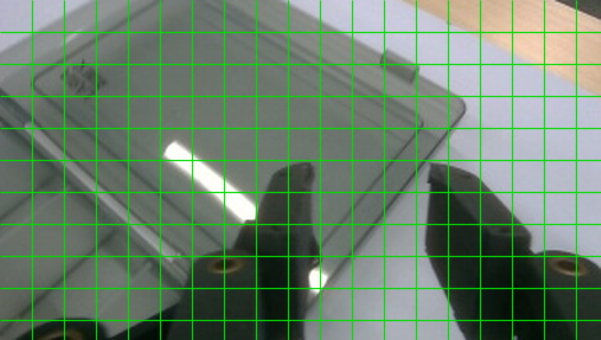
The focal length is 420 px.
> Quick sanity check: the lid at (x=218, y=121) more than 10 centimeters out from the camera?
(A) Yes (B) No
(A)
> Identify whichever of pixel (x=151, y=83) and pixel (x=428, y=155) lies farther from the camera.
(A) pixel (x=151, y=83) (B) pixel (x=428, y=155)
(A)
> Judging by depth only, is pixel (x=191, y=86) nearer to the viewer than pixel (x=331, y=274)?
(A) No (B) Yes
(A)
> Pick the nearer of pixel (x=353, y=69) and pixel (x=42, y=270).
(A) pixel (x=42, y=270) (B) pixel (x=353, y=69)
(A)
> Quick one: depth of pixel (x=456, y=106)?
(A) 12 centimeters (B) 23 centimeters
(B)
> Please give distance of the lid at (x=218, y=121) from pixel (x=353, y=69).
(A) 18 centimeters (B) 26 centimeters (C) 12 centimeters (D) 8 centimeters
(D)
